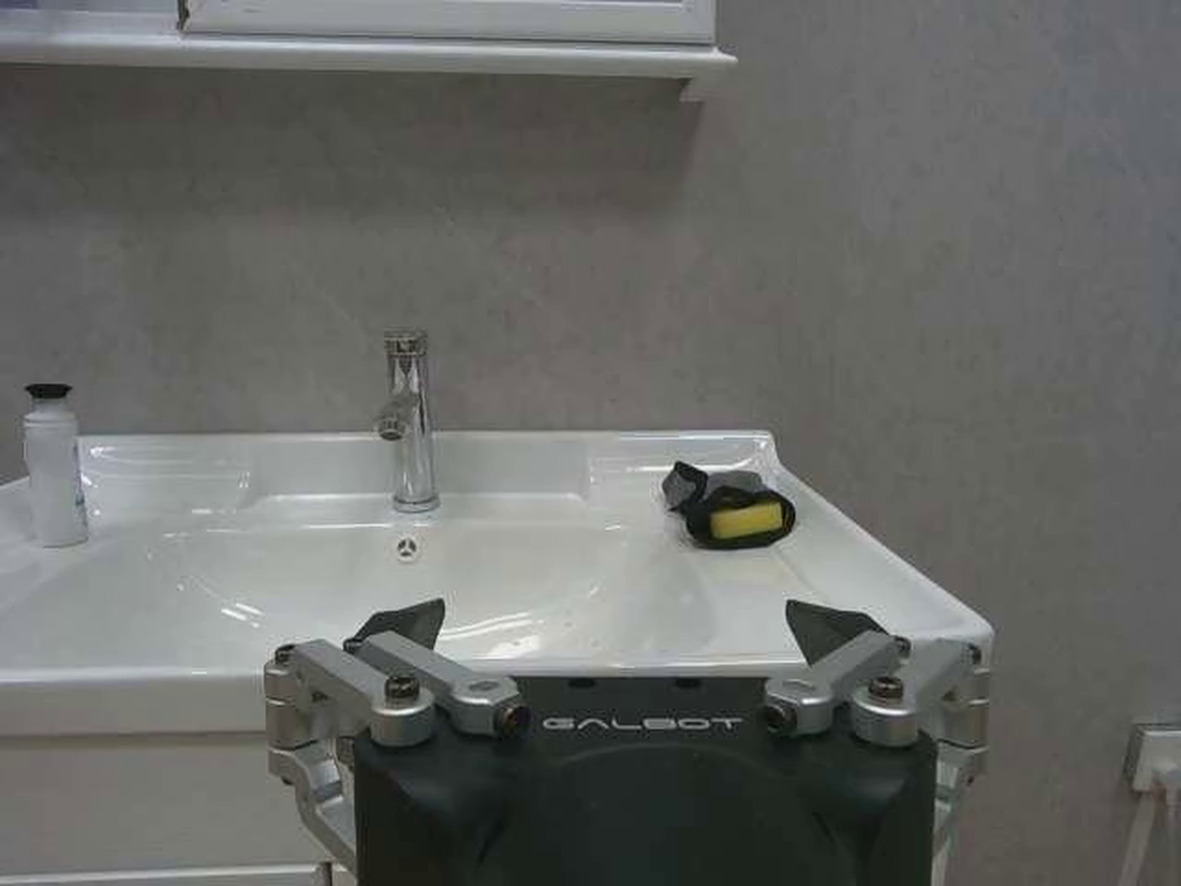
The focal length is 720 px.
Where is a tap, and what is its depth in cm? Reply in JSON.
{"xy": [403, 419], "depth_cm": 67.8}
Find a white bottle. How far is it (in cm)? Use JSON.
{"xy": [50, 425], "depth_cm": 63.2}
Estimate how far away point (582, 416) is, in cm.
84.1
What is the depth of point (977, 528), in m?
0.898
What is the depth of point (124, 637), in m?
0.600
